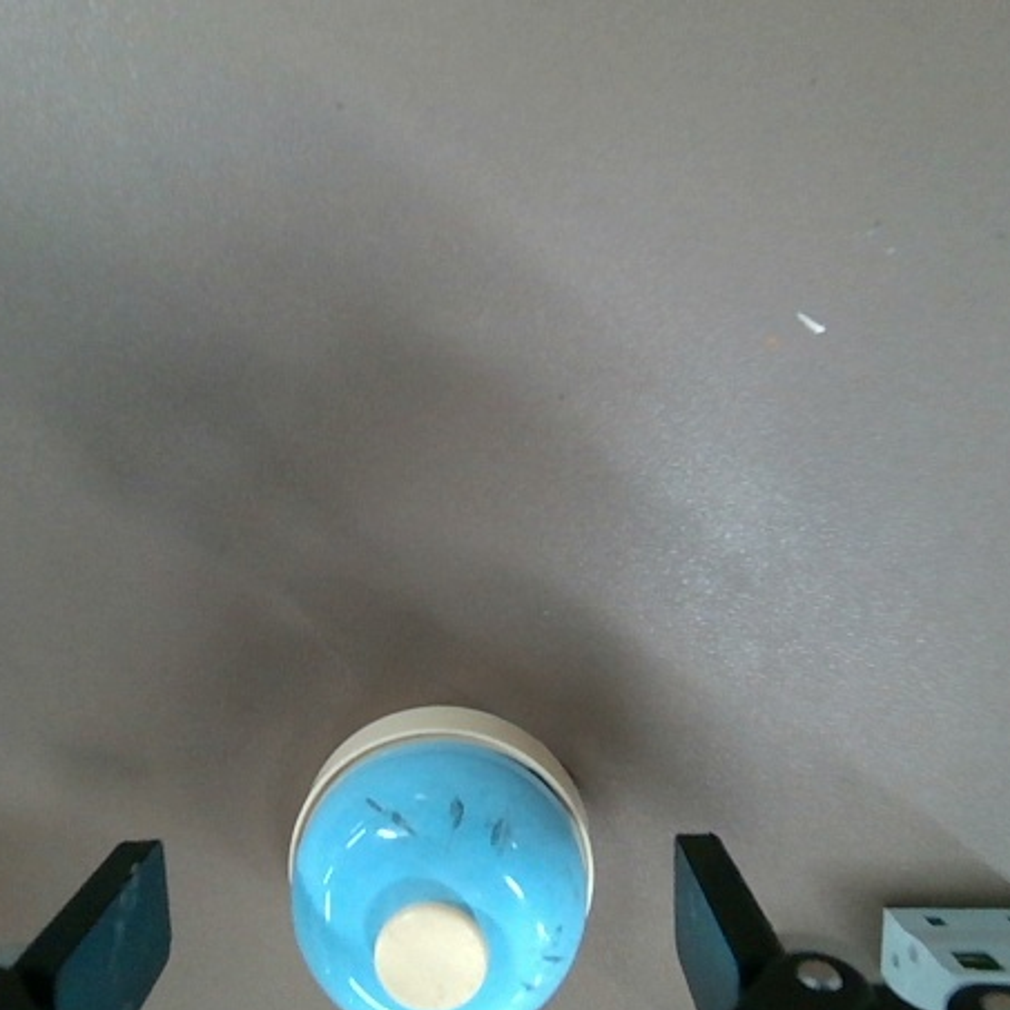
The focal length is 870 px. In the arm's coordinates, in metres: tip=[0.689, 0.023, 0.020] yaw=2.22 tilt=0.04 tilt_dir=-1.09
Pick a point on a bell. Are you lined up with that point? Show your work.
Bell: at (438, 899)
Where the gripper would land: (420, 852)
Offset right in the image ≈ 0.004 m
Offset up in the image ≈ -0.002 m
Image right, in the arm's axes = (cos(yaw), sin(yaw)) = (cos(2.22), sin(2.22)) = (-0.605, 0.797)
Image up, in the arm's axes = (-sin(yaw), cos(yaw)) = (-0.797, -0.605)
Move = offset right × image right + offset up × image up = 0.004 × (-0.605, 0.797) + (-0.002) × (-0.797, -0.605) = (-0.001, 0.004) m
Goal = tip + move = (0.689, 0.023) + (-0.001, 0.004) = (0.688, 0.027) m
Distance to move = √((-0.001)² + 0.004²) = 0.004 m
Lined up (within 0.02 m)? 0.004 < 0.02, so yes
